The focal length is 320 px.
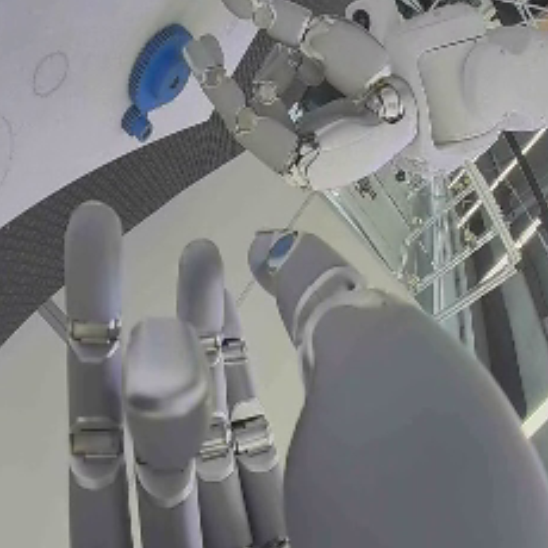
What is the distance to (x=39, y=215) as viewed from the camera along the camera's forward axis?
227 mm

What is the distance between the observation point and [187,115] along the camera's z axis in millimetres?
356

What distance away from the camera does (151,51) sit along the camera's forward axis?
0.705 feet

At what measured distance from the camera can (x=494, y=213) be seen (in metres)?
1.07

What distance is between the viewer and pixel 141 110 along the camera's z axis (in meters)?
0.25

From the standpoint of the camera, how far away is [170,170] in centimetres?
43.6

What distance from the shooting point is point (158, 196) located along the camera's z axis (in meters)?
0.46

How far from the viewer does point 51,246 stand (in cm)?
26.8
